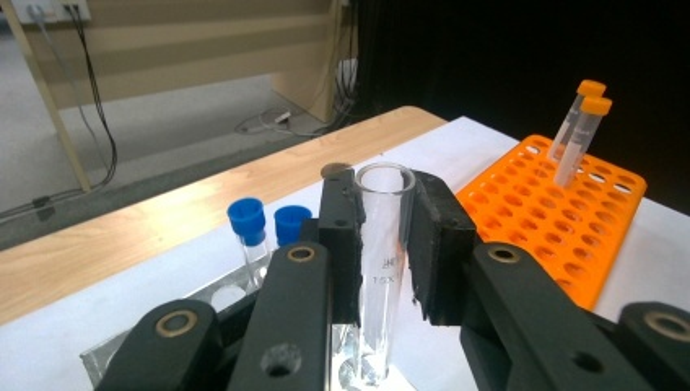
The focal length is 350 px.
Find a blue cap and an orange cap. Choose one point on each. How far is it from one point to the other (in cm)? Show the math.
Blue cap: at (244, 210), depth ≈ 15.9 cm
Orange cap: at (589, 88), depth ≈ 32.8 cm
Gap across the image ≈ 29.5 cm
Depth gap = 32.8 - 15.9 = 16.9 cm
Straight-line distance = √(gap across the image² + depth gap²) = √(29.5² + 16.9²) = 34.0 cm
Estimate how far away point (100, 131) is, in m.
1.33
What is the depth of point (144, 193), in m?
1.37
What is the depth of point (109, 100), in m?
1.24
